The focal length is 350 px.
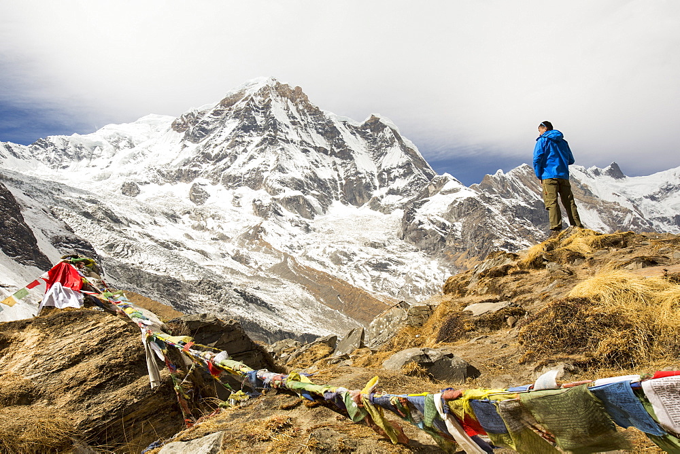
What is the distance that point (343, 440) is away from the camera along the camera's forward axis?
116 inches

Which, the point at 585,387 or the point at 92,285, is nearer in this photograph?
the point at 585,387

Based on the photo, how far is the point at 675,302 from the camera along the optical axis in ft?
13.0

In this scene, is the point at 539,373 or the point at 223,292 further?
the point at 223,292

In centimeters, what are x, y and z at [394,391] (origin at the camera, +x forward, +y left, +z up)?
(442, -68, -208)

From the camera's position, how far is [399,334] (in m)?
9.48

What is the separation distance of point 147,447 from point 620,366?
204 inches

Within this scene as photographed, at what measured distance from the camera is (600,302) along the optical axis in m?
4.75

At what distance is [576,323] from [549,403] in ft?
12.1

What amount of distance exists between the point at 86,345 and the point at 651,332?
673cm

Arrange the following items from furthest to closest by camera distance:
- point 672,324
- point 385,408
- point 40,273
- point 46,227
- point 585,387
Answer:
point 46,227 → point 40,273 → point 672,324 → point 385,408 → point 585,387

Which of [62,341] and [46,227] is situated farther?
[46,227]

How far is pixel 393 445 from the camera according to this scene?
2.92 meters

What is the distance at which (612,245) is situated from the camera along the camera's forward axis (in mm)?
9000

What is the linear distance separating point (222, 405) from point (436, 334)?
205 inches

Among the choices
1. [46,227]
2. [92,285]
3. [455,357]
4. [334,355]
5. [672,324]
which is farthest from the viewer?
[46,227]

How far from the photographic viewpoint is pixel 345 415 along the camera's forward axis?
346cm

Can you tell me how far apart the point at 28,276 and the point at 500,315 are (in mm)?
62416

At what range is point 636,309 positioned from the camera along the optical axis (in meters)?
4.24

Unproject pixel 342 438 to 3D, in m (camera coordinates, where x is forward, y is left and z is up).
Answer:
(2.98, -0.02, -1.81)

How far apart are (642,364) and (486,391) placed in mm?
2956

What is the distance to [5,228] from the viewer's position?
185 ft

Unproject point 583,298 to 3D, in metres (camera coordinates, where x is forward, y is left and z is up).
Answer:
(5.05, -3.52, -1.04)
